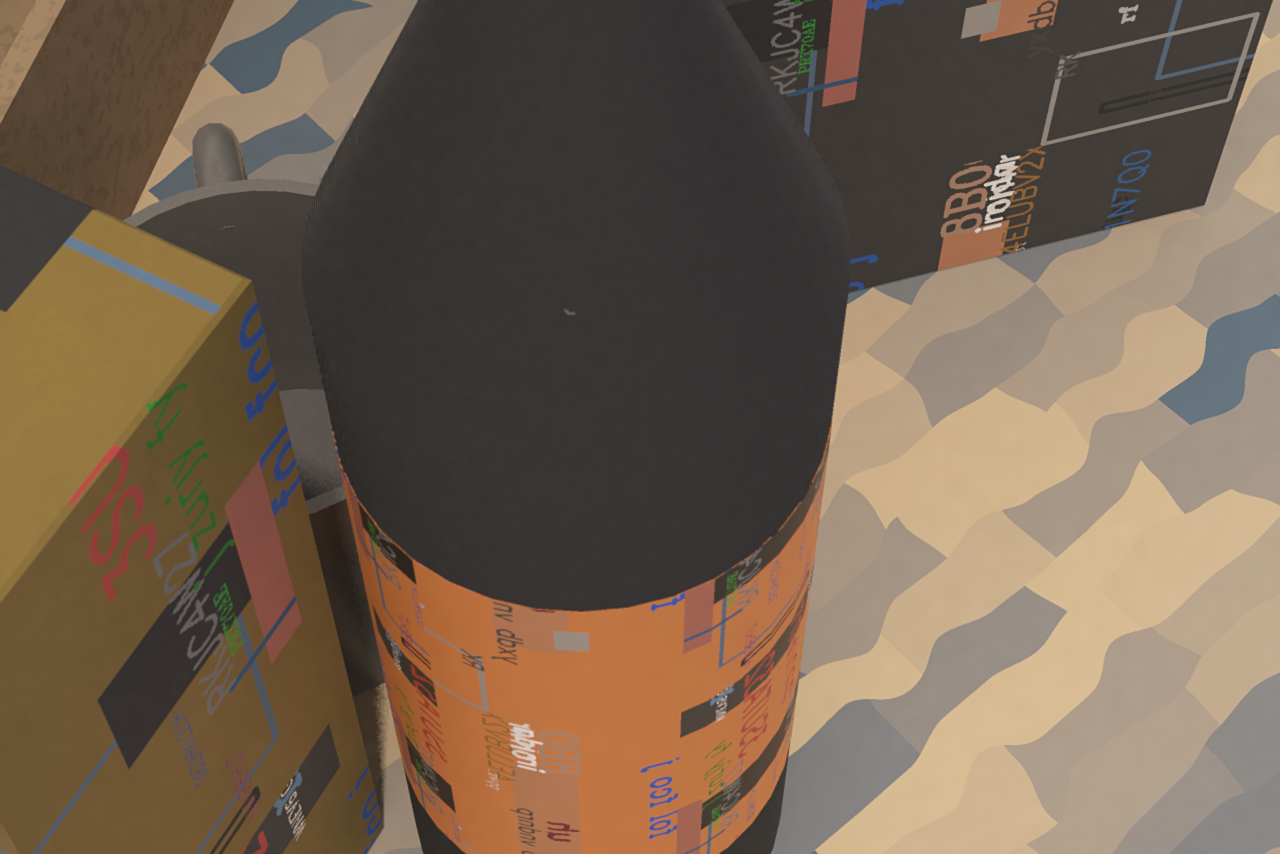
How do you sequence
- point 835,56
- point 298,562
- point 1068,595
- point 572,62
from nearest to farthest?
point 572,62 < point 298,562 < point 835,56 < point 1068,595

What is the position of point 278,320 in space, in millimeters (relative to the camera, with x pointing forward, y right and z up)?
(500, -79, 23)

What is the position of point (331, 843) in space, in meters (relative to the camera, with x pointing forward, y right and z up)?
(0.442, -0.059, -0.080)

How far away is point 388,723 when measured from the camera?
482mm

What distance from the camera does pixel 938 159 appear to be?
0.508 metres

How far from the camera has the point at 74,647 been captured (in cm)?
30.7

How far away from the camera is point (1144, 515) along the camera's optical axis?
50.9cm

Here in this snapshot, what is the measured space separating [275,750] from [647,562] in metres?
0.105

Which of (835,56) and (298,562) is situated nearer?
(298,562)

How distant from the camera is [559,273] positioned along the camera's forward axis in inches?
11.00

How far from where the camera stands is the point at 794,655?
390mm

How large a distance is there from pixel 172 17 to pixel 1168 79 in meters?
0.235

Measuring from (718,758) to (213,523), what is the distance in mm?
102

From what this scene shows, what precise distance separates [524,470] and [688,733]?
0.292 feet

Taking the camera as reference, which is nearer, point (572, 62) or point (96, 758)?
point (572, 62)

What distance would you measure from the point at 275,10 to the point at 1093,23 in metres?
0.219

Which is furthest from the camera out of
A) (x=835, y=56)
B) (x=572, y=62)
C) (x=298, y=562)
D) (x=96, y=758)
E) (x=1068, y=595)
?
(x=1068, y=595)

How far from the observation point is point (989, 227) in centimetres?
53.6

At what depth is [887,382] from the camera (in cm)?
52.9

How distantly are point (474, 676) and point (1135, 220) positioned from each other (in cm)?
26.1

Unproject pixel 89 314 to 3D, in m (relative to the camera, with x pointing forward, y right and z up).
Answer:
(0.306, -0.073, 0.015)

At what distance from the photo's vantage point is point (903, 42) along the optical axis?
18.51 inches

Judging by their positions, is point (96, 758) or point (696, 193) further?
point (96, 758)
